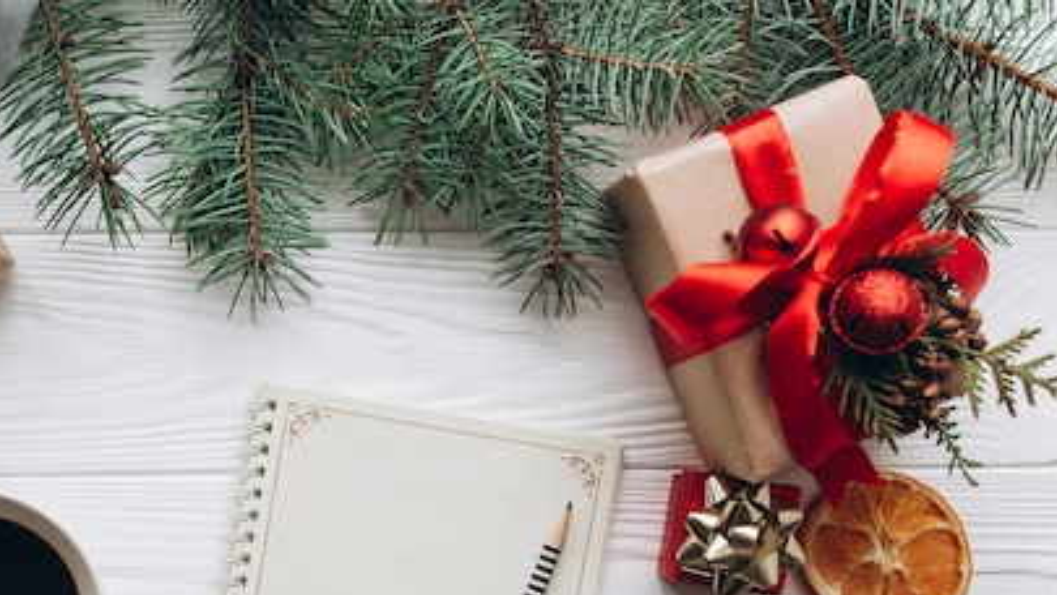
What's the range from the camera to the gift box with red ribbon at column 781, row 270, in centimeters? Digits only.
75.7

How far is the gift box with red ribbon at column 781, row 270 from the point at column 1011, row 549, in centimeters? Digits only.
17.9

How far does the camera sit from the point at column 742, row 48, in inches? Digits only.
31.2

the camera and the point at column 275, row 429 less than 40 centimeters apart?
no

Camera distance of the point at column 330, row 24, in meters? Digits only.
0.806

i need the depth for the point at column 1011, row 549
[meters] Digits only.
0.843

